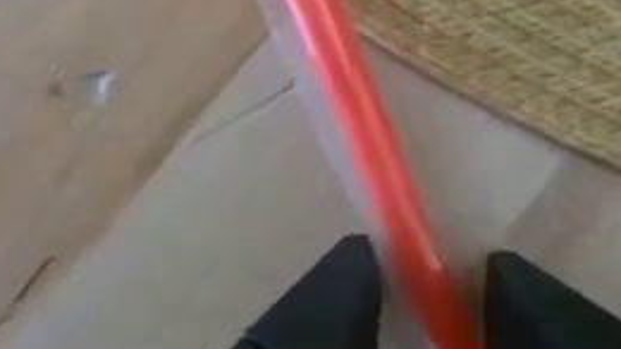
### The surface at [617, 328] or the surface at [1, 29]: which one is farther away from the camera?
surface at [1, 29]

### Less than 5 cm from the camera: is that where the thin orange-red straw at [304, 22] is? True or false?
false

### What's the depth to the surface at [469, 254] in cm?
11.0

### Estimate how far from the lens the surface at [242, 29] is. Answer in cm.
10.9

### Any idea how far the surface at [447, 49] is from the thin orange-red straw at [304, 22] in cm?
2.1

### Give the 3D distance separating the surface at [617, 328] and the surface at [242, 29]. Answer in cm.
6.3

